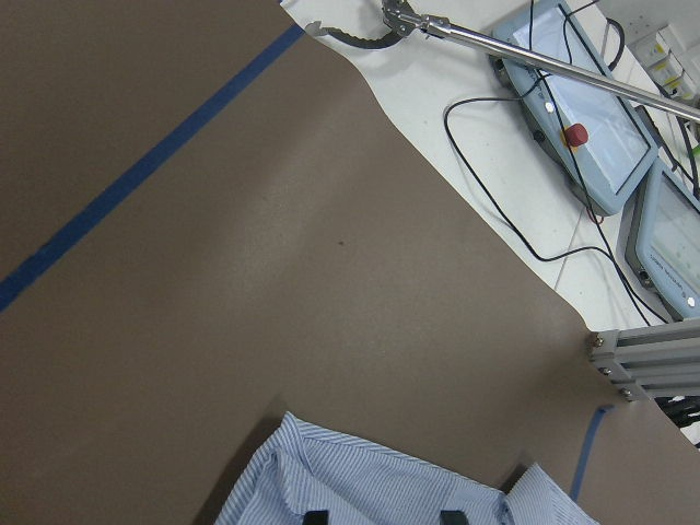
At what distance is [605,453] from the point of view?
1.446 feet

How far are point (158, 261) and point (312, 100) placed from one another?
0.165 m

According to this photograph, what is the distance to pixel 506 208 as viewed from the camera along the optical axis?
2.034 feet

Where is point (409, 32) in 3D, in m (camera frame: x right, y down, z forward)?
(0.065, -0.258, 0.562)

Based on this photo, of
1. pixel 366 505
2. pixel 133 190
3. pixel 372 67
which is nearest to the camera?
pixel 133 190

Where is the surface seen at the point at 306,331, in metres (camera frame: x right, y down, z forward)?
(-0.027, 0.042, 0.319)

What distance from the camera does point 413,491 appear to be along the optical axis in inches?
12.90

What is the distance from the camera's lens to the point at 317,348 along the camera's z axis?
31.9 cm

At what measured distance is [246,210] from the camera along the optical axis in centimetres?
31.8

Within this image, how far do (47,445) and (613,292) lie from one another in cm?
68.1

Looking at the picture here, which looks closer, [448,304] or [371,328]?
[371,328]

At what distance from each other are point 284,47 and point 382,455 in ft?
0.945

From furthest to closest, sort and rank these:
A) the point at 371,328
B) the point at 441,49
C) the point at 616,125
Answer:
the point at 616,125
the point at 441,49
the point at 371,328

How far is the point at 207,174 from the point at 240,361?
11.4cm

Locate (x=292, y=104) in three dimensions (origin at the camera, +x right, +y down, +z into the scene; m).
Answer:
(-0.041, -0.113, 0.357)

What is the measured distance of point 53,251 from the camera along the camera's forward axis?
0.836 ft

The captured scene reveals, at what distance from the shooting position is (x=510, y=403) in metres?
0.397

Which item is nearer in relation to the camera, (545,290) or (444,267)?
(444,267)

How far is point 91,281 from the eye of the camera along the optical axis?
26.1cm

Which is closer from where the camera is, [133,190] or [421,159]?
[133,190]

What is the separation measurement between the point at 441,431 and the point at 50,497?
235mm

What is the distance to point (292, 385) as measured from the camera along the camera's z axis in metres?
0.304

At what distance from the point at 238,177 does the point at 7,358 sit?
0.158 meters
